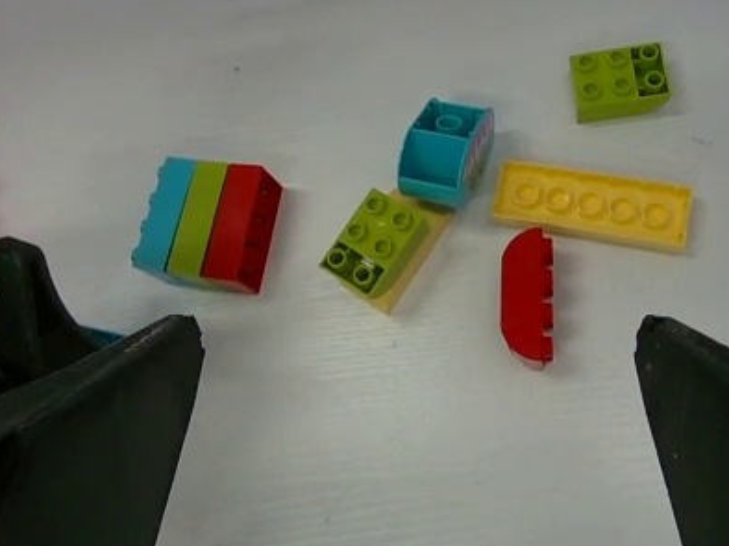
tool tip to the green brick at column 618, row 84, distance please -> ~262mm
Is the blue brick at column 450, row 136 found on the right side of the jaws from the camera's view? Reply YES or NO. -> YES
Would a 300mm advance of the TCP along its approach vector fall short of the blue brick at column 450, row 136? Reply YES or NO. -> NO
